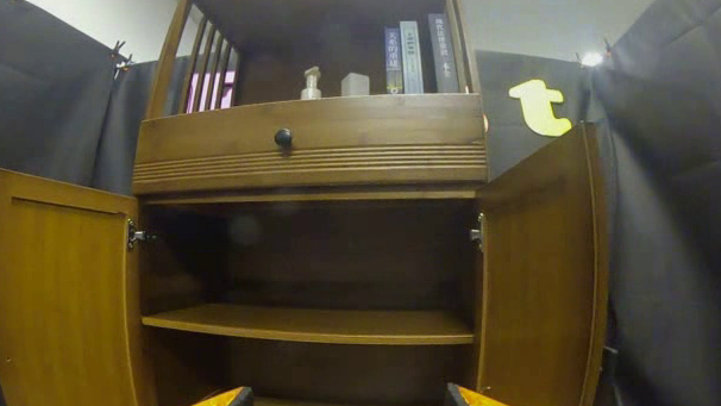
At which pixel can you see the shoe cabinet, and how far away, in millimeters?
(313, 152), 529 millimeters

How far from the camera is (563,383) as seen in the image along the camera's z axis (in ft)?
0.719

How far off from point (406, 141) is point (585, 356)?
394mm

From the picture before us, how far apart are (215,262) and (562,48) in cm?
174.3

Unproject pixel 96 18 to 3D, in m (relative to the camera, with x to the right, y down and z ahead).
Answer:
(-1.255, -1.056, 1.322)

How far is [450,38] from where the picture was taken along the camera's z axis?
0.698 metres

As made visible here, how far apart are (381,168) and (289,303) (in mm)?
514

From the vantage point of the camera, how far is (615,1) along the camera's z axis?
56.86 inches

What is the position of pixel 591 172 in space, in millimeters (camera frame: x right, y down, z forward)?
(148, -25, 213)

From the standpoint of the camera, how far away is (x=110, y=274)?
469 millimetres

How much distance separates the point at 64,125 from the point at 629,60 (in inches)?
76.93

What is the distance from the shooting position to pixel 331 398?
80.3 centimetres

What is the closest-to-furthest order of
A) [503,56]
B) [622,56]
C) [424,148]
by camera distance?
[424,148] → [622,56] → [503,56]

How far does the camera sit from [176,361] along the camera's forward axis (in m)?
0.611

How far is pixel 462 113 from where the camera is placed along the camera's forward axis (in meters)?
0.529

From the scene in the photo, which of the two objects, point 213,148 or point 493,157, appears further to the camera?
point 493,157

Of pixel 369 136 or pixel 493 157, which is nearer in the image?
pixel 369 136

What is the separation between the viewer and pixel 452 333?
49.2cm
